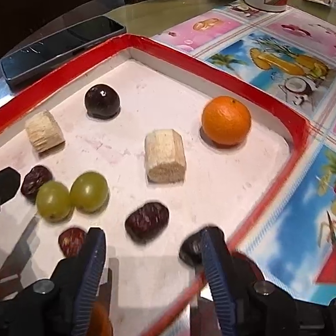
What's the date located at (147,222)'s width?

1.1 in

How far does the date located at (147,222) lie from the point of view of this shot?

6.1 in

